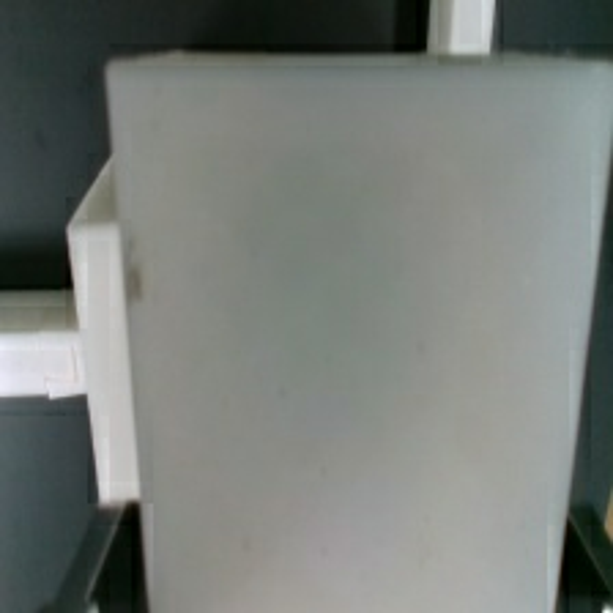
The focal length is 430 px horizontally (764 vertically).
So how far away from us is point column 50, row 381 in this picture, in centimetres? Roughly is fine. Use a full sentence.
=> From where the picture was taken, point column 50, row 381 is about 22 centimetres away.
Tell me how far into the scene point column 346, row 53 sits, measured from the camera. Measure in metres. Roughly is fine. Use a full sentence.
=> The distance between the lens and point column 346, row 53 is 0.23 metres.
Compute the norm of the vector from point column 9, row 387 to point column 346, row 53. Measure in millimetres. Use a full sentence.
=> Measured in 3D, the distance from point column 9, row 387 to point column 346, row 53 is 193 millimetres.
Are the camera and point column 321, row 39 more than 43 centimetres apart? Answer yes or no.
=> no
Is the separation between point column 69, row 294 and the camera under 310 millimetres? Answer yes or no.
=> yes
